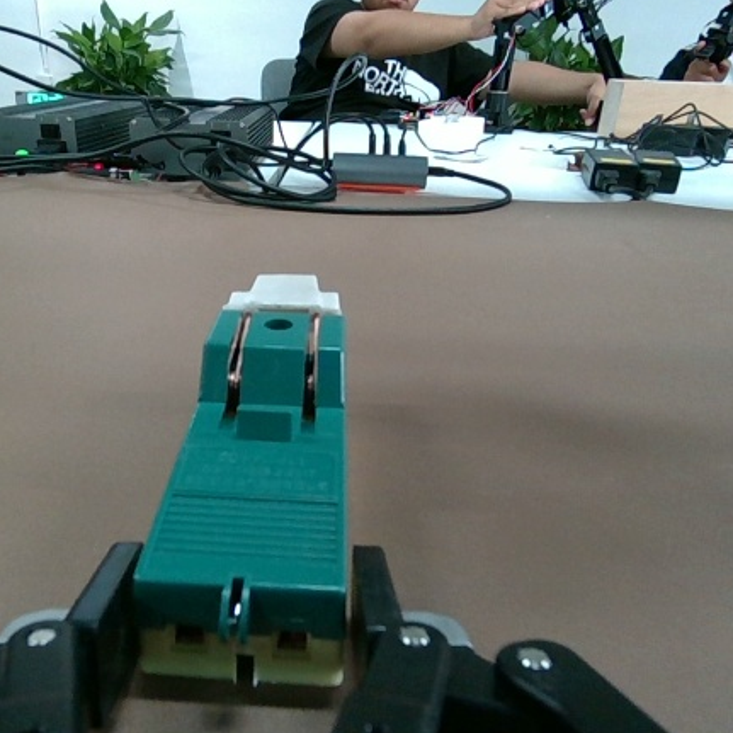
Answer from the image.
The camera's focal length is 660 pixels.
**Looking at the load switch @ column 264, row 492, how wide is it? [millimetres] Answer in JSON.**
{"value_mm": 43}

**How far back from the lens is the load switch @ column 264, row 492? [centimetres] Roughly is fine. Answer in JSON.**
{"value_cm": 16}

